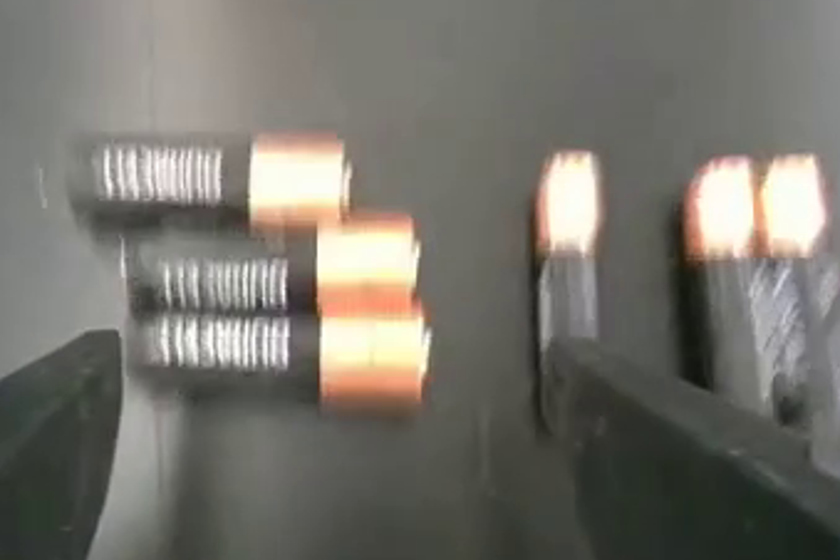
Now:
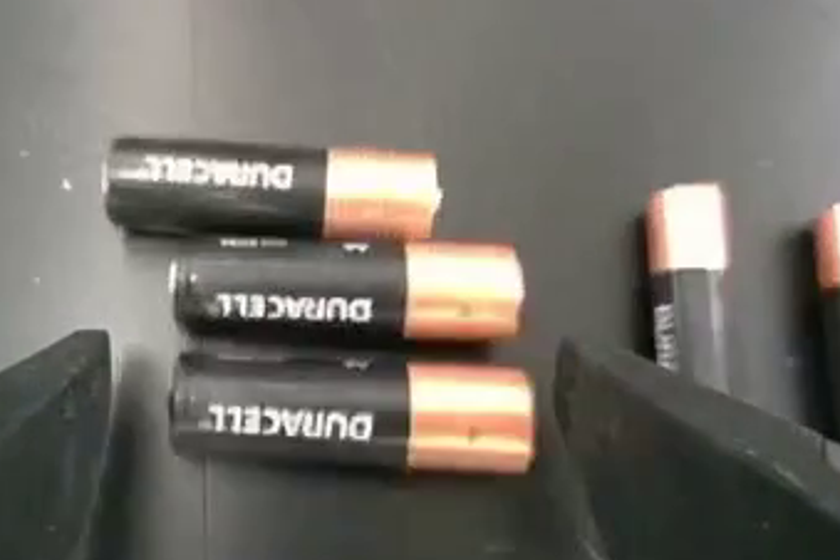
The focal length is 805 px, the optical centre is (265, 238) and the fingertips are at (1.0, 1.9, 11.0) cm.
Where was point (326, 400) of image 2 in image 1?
[254, 362]
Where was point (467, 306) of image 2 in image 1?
[368, 279]
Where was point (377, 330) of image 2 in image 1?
[294, 304]
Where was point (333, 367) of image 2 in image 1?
[259, 336]
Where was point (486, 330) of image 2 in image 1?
[388, 295]
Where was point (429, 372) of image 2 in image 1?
[338, 338]
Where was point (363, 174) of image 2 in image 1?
[279, 168]
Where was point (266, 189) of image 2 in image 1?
[200, 180]
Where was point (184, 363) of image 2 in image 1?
[139, 334]
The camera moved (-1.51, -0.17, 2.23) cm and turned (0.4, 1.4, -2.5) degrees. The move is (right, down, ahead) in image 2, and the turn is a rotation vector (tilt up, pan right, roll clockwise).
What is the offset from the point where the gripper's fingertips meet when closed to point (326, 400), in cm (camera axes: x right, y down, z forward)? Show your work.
Same point in image 1: (254, 362)
Lens distortion: small
With the camera's turn undone = (254, 362) rotated by (-0.4, -1.4, 2.5) degrees = (229, 367)
Parallax in x = 229 − 326 = -97 px
Pixels from centre = 229 − 265 = -36 px
Depth = (focal length × move right − pixels from centre × move ahead) / parallax = (805 × (-1.51) − (-36) × 2.23) / (-97) = (-1215.55 − (-80.28)) / (-97) = -1135.27 / (-97) = 11.7 cm
Right of the camera = (x − centre x) × depth / focal length = (326 − 265) × 11.7 / 805 = 0.9 cm
Down from the camera = (y − centre y) × depth / focal length = (400 − 238) × 11.7 / 805 = 2.4 cm
Offset = (right, down, depth) − fingertips = (0.9, 2.4, 11.7) − (1.0, 1.9, 11.0) = (-0.1, 0.5, 0.7) cm
Is that point where the fingertips would close? maybe
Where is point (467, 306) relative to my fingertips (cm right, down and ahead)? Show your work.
Same point in image 1: (368, 279)
Lens distortion: small
With the camera's turn undone = (368, 279) rotated by (-0.4, -1.4, 2.5) degrees = (346, 289)
Parallax in x = 346 − 467 = -121 px
Pixels from centre = 346 − 265 = 81 px
Depth = (focal length × move right − pixels from centre × move ahead) / parallax = (805 × (-1.51) − 81 × 2.23) / (-121) = (-1215.55 − 180.63) / (-121) = -1396.18 / (-121) = 11.5 cm
Right of the camera = (x − centre x) × depth / focal length = (467 − 265) × 11.5 / 805 = 2.9 cm
Down from the camera = (y − centre y) × depth / focal length = (306 − 238) × 11.5 / 805 = 1.0 cm
Offset = (right, down, depth) − fingertips = (2.9, 1.0, 11.5) − (1.0, 1.9, 11.0) = (1.9, -0.9, 0.5) cm
Is that point where the fingertips would close? maybe
